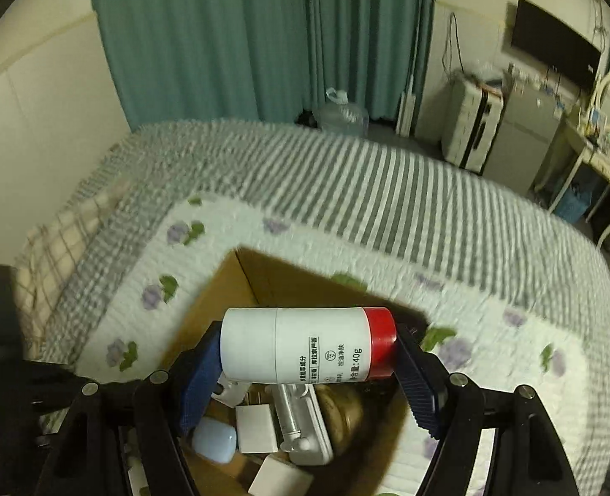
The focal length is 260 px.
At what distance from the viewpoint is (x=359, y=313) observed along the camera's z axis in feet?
0.34

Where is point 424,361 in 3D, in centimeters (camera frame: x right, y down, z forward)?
(4.1, 3.9, 7.7)

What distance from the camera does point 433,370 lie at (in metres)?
0.07

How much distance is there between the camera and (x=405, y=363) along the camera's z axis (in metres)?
0.08

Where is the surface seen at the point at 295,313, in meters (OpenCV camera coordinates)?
(-0.004, 0.027, 0.104)

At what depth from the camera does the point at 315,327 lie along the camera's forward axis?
9.8 centimetres

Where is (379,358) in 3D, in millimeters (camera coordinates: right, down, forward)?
(29, 44, 93)

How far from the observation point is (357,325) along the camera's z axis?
0.10 metres

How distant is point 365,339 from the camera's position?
9.5 cm

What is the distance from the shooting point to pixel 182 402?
60mm

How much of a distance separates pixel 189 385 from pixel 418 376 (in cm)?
7.3

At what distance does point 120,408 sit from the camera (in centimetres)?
5.2

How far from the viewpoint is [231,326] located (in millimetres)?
98

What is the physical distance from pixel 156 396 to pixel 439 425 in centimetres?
8.2
